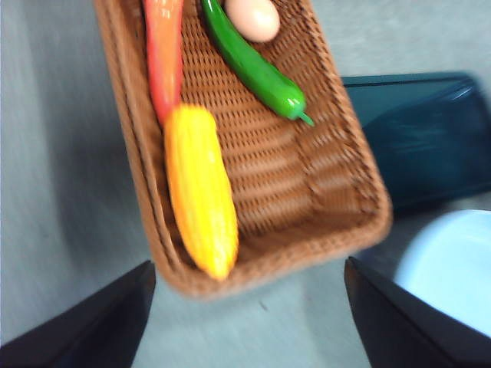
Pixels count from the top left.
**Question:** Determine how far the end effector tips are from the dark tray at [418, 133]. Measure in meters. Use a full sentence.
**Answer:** The dark tray at [418, 133] is located 0.365 m from the end effector's fingertips.

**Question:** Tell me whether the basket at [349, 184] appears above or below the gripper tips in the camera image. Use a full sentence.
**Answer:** In the camera image, the basket at [349, 184] is above the gripper tips.

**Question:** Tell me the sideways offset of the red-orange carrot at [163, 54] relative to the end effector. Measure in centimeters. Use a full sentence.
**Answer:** The off-center distance of the red-orange carrot at [163, 54] from the gripper centerline is 7.4 cm to the left.

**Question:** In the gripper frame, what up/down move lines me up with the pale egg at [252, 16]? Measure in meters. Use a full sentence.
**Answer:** The up/down move of the end effector in its own frame that lines it up with the pale egg at [252, 16] is 0.105 m up.

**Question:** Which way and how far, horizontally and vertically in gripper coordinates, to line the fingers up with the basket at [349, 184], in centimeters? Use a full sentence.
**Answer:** The in-plane displacement from the gripper axis to the basket at [349, 184] amounts to 8.9 cm to the right and 4.1 cm down.

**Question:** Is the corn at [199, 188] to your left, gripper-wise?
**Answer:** yes

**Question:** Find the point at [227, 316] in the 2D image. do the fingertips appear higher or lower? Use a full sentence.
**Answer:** In the 2D image, the fingertips appear higher than the point at [227, 316].

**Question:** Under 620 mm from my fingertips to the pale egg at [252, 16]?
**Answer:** yes

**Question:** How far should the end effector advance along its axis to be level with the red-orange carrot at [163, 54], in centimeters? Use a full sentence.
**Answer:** The fingertips would come level with the red-orange carrot at [163, 54] after a forward move of 20.8 cm.

